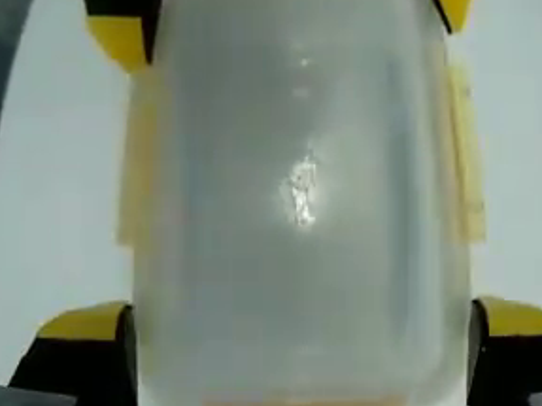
The distance between the lens and point (42, 255) is 20.0 cm.
A straight line from point (42, 255) to point (2, 270) would be 3.4 cm long.
The z-distance from the camera to point (535, 263) is 18.4 cm.
The estimated depth of point (325, 286) from the camera is 15.4 cm.
Point (34, 240) lies at a distance from point (497, 153) of about 26.2 cm.
